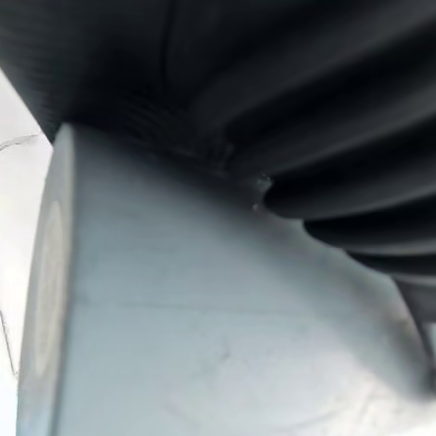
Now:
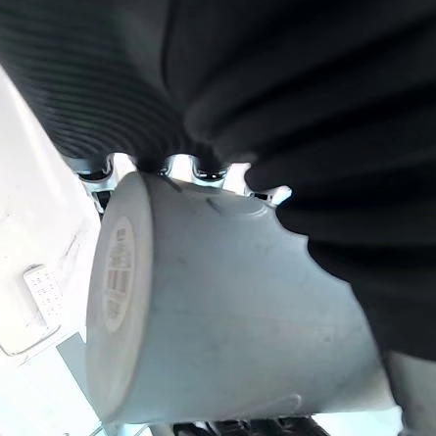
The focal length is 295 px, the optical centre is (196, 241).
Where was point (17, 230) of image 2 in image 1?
hidden
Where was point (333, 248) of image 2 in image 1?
on the gripper
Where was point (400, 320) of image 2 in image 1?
on the gripper
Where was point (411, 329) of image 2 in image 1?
on the gripper
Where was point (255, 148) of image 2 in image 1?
on the gripper
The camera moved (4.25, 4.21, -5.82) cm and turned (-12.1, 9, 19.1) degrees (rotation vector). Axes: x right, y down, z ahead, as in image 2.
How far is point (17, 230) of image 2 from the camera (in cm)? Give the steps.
Match in image 1: hidden, so can't triangulate
Estimated depth ≈ 71.5 cm
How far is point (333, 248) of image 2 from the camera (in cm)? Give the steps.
Match in image 1: it moves with the camera, so can't triangulate
Estimated depth ≈ 6.8 cm
